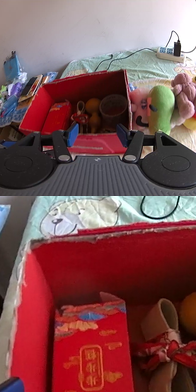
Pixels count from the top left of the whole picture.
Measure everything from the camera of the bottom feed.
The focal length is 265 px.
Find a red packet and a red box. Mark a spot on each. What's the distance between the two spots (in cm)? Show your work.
Red packet: pixel (93, 363), depth ≈ 25.9 cm
Red box: pixel (174, 250), depth ≈ 26.5 cm
Offset in the image plane ≈ 14.4 cm
Depth offset = 26.5 - 25.9 = 0.6 cm
Distance = √(offset in the image plane² + depth offset²) = √(14.4² + 0.6²) = 14.4 cm
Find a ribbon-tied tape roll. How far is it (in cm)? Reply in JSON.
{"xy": [169, 360], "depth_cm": 25.3}
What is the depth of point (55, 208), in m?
0.492
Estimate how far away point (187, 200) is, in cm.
47.4
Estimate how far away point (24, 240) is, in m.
0.456
